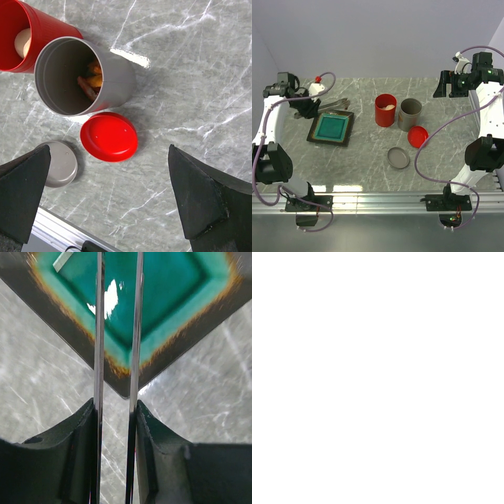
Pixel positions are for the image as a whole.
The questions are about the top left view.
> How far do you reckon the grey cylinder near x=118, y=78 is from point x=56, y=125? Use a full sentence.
Measured point to point, the grey cylinder near x=118, y=78 and point x=56, y=125 are 23.3 centimeters apart.
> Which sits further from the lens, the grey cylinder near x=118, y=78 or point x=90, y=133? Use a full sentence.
For point x=90, y=133 versus the grey cylinder near x=118, y=78, the deeper object is point x=90, y=133.
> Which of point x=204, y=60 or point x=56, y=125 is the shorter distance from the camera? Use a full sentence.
In this photo, of point x=204, y=60 and point x=56, y=125, the one closer to the camera is point x=204, y=60.
